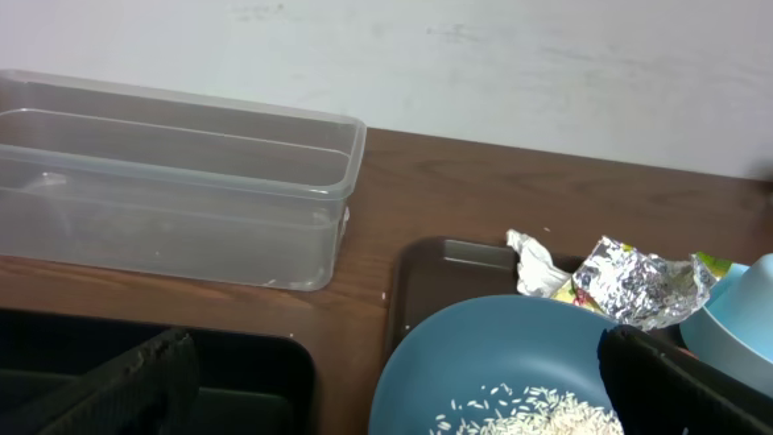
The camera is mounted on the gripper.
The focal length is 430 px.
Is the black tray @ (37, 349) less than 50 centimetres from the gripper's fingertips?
Yep
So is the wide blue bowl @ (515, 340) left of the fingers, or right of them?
That's right.
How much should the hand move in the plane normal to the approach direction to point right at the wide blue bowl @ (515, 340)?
You'd move 8.1 centimetres to the right and 14.1 centimetres down.
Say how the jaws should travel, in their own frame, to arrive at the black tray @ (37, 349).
Measured from the fingertips in the tool frame, the black tray @ (37, 349) lies 19.9 centimetres to the left, 10.7 centimetres down and 10.3 centimetres forward.
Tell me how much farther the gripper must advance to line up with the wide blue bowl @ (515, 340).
14.7 centimetres from the fingertips.
